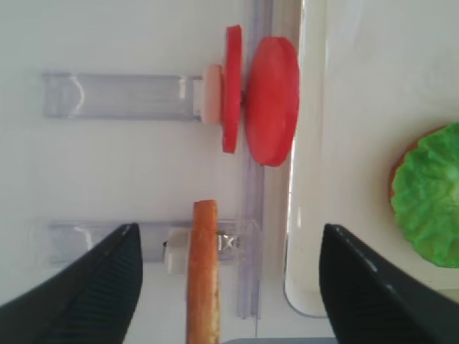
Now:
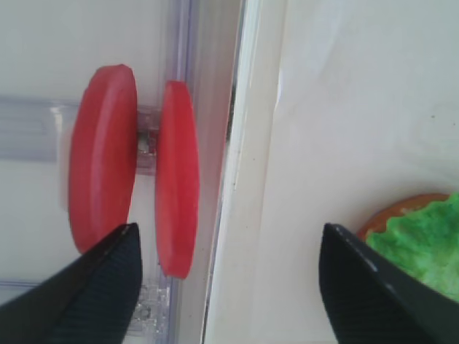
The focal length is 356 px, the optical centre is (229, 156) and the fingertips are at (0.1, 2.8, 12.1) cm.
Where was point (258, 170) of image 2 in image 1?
[315, 117]
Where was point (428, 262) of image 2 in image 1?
[455, 174]
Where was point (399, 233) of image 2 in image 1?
[429, 148]
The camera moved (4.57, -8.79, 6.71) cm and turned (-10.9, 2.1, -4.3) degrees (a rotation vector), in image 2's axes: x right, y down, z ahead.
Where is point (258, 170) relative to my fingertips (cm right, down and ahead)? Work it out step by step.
Match in image 1: (315, 117)
Lens distortion: small
With the camera's turn undone = (315, 117) rotated by (10.9, -2.1, 4.3) degrees = (310, 53)
Disparity in y = 53 - 170 = -117 px
Pixels from centre = 53 - 156 = -103 px
Depth = (focal length * move down - pixels from centre * move ahead) / disparity = (356 * (-8.79) - (-103) * 6.71) / (-117) = (-3129.24 - (-691.13)) / (-117) = -2438.11 / (-117) = 20.8 cm
Right of the camera = (x - centre x) * depth / focal length = (258 - 229) * 20.8 / 356 = 1.7 cm
Down from the camera = (y - centre y) * depth / focal length = (170 - 156) * 20.8 / 356 = 0.8 cm
Offset = (right, down, depth) - fingertips = (1.7, 0.8, 20.8) - (0.1, 2.8, 12.1) = (1.6, -2.0, 8.7) cm
Is that point where the fingertips would close? no
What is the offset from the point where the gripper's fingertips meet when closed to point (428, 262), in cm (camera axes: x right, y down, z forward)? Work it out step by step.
Match in image 1: (455, 174)
Lens distortion: small
With the camera's turn undone = (455, 174) rotated by (10.9, -2.1, 4.3) degrees = (439, 123)
Disparity in y = 123 - 262 = -139 px
Pixels from centre = 123 - 156 = -33 px
Depth = (focal length * move down - pixels from centre * move ahead) / disparity = (356 * (-8.79) - (-33) * 6.71) / (-139) = (-3129.24 - (-221.43)) / (-139) = -2907.81 / (-139) = 20.9 cm
Right of the camera ~ 11.5 cm
Down from the camera ~ 6.1 cm
Offset = (right, down, depth) - fingertips = (11.5, 6.1, 20.9) - (0.1, 2.8, 12.1) = (11.4, 3.3, 8.8) cm
Is that point where the fingertips would close? no
